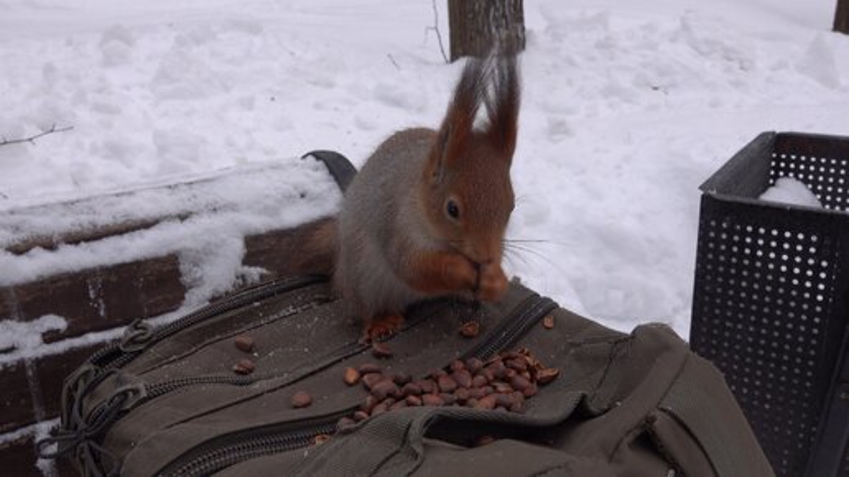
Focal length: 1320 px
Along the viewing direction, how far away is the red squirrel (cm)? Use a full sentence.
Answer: The photo places the red squirrel at a depth of 80.2 cm.
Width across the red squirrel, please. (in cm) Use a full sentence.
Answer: The red squirrel has a width of 9.6 cm.
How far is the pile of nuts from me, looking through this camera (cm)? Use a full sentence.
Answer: From the viewpoint of this photo, the pile of nuts is 71.4 cm away.
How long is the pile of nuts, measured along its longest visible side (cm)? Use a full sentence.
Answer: The longest visible dimension of the pile of nuts is 12.1 cm.
